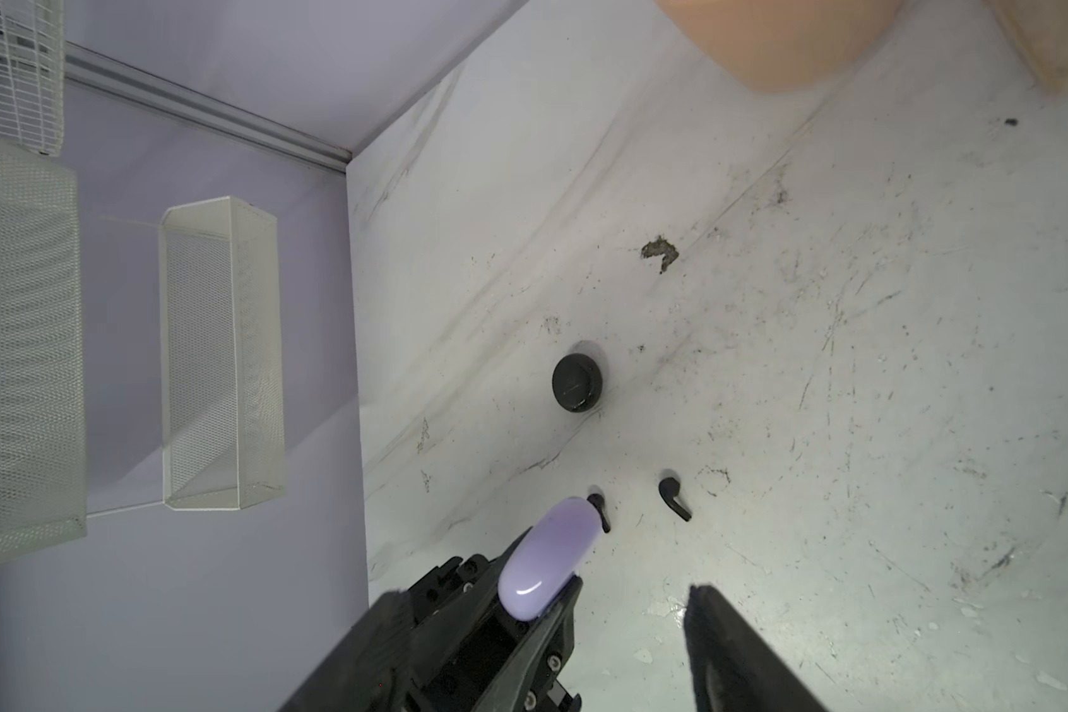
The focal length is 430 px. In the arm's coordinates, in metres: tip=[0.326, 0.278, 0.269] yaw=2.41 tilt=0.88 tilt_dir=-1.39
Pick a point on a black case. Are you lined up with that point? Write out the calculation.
Black case: pixel (576, 382)
Spot straight below the gripper: (803, 455)
Gap right in the picture ≈ -0.165 m
Gap up in the picture ≈ 0.044 m
Picture right, in the arm's axes = (cos(yaw), sin(yaw)) = (cos(2.41), sin(2.41)) = (-0.744, 0.668)
Picture up, in the arm's axes = (-sin(yaw), cos(yaw)) = (-0.668, -0.744)
Move = gap right × picture right + gap up × picture up = -0.165 × (-0.744, 0.668) + 0.044 × (-0.668, -0.744) = (0.093, -0.143) m
New position = tip + move = (0.326, 0.278) + (0.093, -0.143) = (0.419, 0.135) m
Distance to move = √(0.093² + (-0.143)²) = 0.171 m
Lined up (within 0.02 m)? 0.171 ≥ 0.02, so no
